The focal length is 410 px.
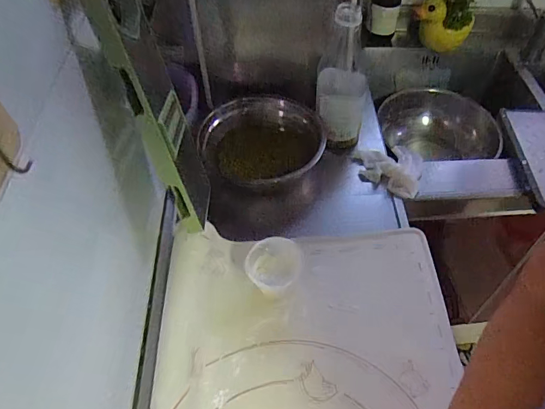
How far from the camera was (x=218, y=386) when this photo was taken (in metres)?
0.518

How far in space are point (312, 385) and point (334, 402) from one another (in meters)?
0.035

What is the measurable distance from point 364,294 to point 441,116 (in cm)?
68.4

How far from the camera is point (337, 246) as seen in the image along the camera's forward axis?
62.3 cm

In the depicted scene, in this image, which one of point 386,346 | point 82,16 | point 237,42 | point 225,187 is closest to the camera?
point 82,16

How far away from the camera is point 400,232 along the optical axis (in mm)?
634

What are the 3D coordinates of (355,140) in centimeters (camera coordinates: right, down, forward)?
(15.5, -11.8, 74.4)

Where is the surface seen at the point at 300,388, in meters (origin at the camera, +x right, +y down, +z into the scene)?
(0.037, 0.229, 0.509)

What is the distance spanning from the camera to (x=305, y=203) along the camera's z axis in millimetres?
702

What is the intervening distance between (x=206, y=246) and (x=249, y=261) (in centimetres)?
6.4

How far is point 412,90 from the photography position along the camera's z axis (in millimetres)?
1048

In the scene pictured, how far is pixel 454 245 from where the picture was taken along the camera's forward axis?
4.334 ft

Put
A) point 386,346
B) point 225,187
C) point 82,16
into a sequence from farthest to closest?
point 225,187 > point 386,346 > point 82,16

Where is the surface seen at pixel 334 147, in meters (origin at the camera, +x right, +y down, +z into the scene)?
(0.117, -0.105, 0.747)

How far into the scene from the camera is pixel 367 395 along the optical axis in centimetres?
49.5

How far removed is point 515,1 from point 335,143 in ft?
2.317

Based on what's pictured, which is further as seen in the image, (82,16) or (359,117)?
(359,117)

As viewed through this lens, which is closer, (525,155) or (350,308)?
(350,308)

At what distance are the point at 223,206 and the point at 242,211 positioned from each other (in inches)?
1.20

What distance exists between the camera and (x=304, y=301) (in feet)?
1.882

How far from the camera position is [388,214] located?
2.232ft

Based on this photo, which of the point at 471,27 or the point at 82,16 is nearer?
the point at 82,16

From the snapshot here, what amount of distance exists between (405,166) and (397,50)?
0.436 meters
